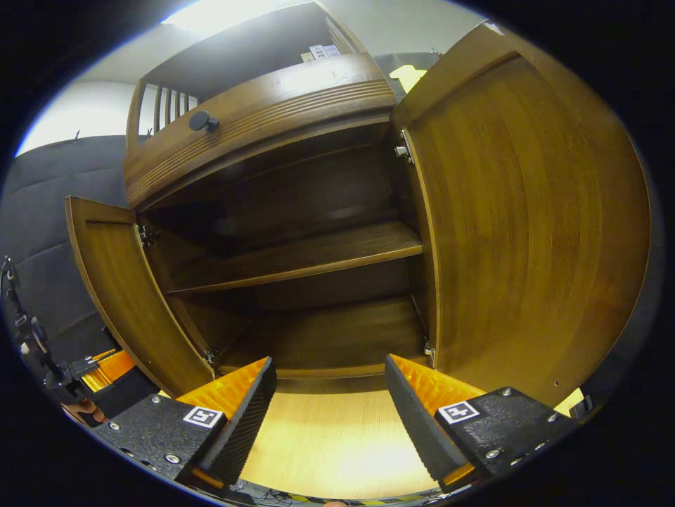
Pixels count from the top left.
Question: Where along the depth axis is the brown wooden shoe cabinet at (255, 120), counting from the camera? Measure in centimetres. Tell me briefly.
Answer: About 25.3cm.

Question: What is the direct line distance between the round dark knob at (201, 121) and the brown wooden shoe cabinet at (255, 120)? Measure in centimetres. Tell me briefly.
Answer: Roughly 8.5cm.

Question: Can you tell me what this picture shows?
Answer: A fisheye view from a gripper shows a dark brown wooden cabinet with its interior exposed and a shelf inside, with two gripper fingers in the foreground.

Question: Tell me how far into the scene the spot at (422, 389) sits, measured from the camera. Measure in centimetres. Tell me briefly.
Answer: The spot at (422, 389) sits about 9.0cm away.

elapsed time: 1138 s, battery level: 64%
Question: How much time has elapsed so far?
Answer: The elapsed time is 1138 s.

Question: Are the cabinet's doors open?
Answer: Yes, both doors are swung open.

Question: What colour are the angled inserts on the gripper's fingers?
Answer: Orange and black

